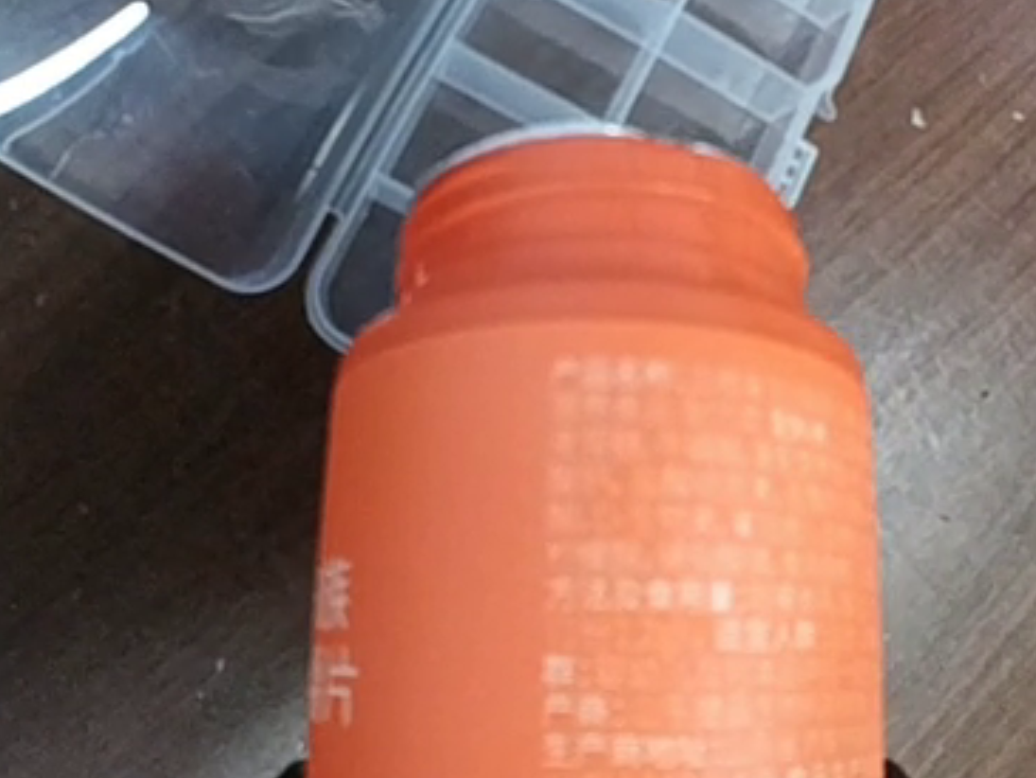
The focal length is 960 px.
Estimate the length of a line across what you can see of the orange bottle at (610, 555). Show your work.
Physical span ≈ 4.6 cm
Opposite edges: (322, 555), (875, 555)
Span in pixels = 875 - 322 = 553 px
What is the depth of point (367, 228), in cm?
15.5
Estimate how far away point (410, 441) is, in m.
0.072
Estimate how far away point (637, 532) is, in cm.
6.5
